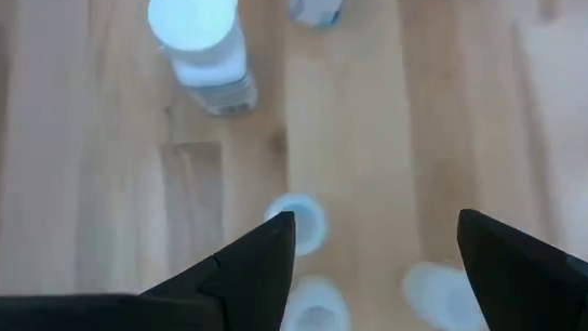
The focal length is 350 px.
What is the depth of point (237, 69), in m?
0.182
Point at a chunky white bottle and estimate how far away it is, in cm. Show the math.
Pixel: (194, 3)
Edges: (166, 53), (243, 37)
Size in pixels = √((243 − 166)² + (53 − 37)²) = 79 px
Physical size ≈ 3.6 cm
Distance = focal length × physical size / size in pixels = 350 × 3.6 / 79 = 15.9 cm
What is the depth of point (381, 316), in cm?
22.5
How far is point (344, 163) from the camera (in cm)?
23.9
